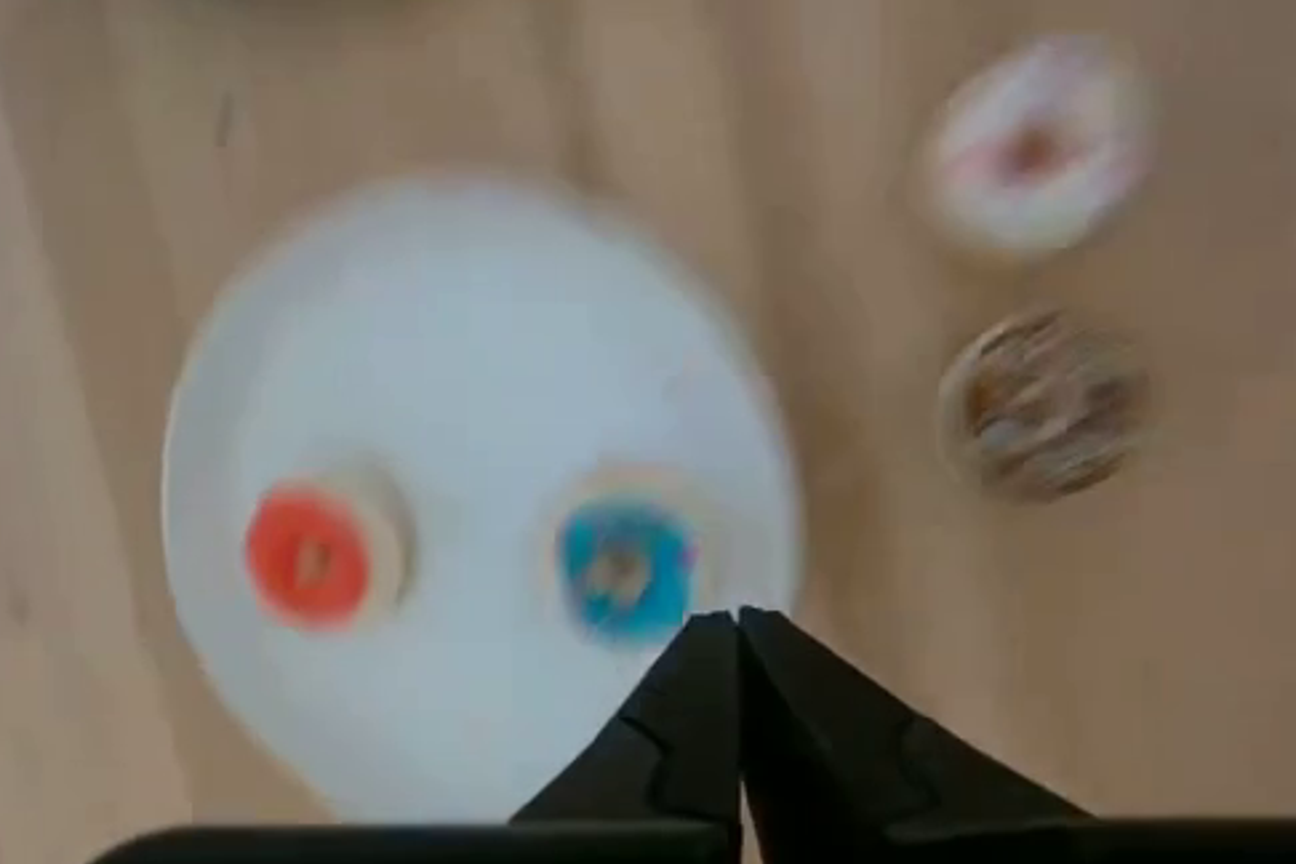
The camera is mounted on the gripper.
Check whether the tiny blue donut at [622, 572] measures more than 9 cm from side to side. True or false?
false

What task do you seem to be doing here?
Possibly moving toy donuts onto a plate

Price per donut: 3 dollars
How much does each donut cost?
3 dollars

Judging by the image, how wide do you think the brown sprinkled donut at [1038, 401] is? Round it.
5 cm

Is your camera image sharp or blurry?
Blurry

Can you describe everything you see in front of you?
A white round plate sits on a light wooden surface, holding a red-topped and a blue-topped donut-like item. To the right of the plate are a white and pink donut-like item and a brown, streaky round one. My black gripper fingers reach in from the bottom edge.

